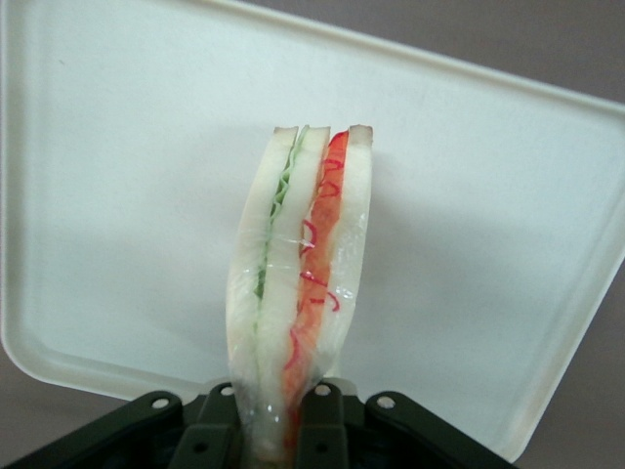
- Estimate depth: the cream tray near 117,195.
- ~9.4in
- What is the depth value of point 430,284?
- ~9.7in
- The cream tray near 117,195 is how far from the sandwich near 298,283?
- ~6.6in
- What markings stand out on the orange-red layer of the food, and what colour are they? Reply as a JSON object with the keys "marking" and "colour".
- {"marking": "thin curved squiggles", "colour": "red"}
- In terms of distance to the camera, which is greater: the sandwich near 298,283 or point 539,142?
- point 539,142
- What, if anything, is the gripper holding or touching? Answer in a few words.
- A wrapped sandwich
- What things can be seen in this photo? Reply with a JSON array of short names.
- ["sandwich", "tray", "gripper", "table surface"]
